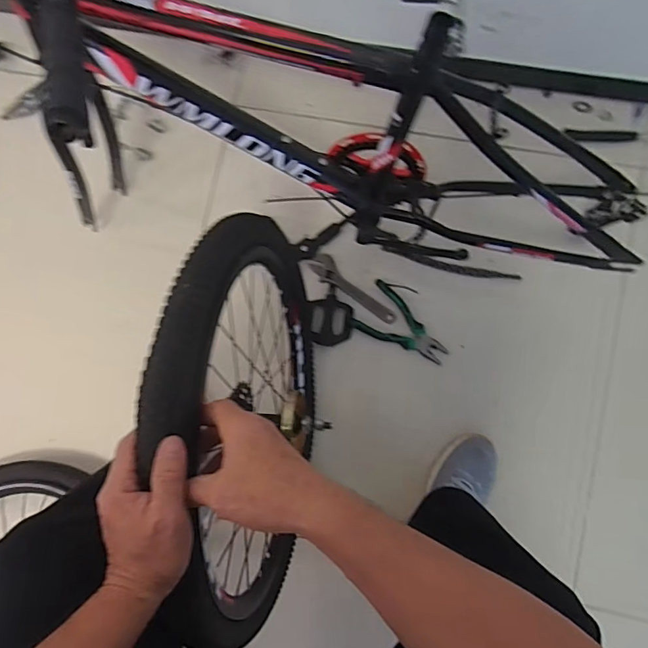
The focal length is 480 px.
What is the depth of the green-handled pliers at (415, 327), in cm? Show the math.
Opposite edges: (352, 320), (441, 361)
True size parallel to the image plane ≈ 18.0 cm
Size in the image = √((441 − 352)² + (361 − 320)²) = 98 px
Distance from the camera = focal length × true size / size in the image = 480 × 18.0 / 98 = 88.2 cm
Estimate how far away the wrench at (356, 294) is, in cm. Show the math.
Opposite edges: (315, 257), (391, 325)
True size parallel to the image plane ≈ 19.1 cm
Size in the image = √((391 − 315)² + (325 − 257)²) = 102 px
Distance from the camera = focal length × true size / size in the image = 480 × 19.1 / 102 = 89.9 cm
